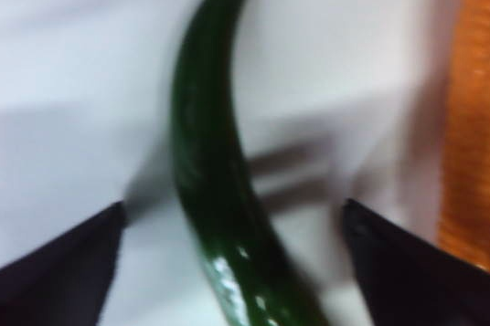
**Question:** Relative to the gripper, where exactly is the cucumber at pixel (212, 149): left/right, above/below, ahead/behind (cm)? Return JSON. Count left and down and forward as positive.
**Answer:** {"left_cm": 0.5, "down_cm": -2.8, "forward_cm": -1.1}

